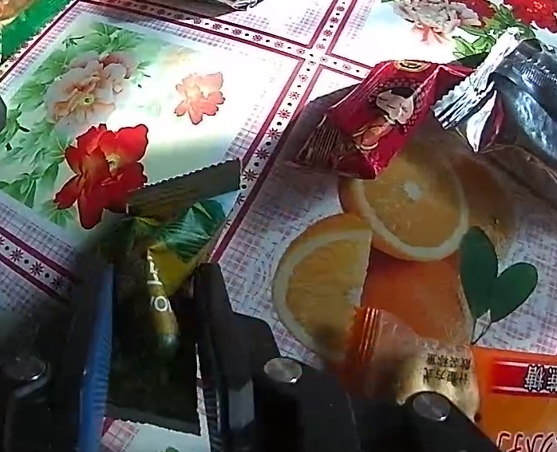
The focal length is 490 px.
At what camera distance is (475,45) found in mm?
195

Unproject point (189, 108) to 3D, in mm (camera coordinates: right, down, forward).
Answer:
(-32, -43, 173)

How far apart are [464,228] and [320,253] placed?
0.050 m

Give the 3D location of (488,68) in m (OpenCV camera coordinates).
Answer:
(0.078, -0.052, 0.160)

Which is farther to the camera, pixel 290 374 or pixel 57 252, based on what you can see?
pixel 57 252

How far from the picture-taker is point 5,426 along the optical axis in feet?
0.203

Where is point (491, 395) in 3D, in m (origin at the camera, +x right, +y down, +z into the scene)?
(0.055, 0.043, 0.111)

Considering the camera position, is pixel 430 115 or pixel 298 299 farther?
pixel 430 115

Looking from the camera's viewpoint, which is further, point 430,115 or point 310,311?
point 430,115

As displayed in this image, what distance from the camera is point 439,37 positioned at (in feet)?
0.640

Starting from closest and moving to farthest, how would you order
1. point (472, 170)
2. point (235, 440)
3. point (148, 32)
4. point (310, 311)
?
point (235, 440), point (310, 311), point (472, 170), point (148, 32)

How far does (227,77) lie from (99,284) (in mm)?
106

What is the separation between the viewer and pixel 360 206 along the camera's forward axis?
0.157 metres

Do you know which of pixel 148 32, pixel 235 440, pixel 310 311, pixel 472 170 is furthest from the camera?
pixel 148 32

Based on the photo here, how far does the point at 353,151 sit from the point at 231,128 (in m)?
0.048

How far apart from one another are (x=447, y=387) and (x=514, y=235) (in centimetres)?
6.6

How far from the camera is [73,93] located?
0.176 meters

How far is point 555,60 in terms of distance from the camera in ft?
0.525

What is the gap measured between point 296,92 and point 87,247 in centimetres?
9.3

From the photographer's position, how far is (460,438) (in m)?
0.074

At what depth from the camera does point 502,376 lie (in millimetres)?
113

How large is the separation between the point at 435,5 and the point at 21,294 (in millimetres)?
209

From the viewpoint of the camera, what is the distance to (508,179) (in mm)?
164
